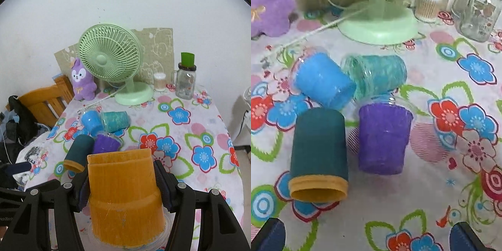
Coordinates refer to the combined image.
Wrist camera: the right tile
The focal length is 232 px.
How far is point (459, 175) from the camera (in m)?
0.299
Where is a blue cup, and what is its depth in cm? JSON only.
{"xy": [322, 83], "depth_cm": 29.6}
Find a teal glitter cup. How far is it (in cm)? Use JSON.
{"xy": [375, 74], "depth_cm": 29.5}
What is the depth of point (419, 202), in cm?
28.2
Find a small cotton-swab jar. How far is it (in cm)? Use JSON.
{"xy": [429, 4], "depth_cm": 41.6}
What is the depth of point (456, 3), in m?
0.430
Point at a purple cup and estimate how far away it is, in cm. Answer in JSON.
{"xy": [382, 137], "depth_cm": 25.5}
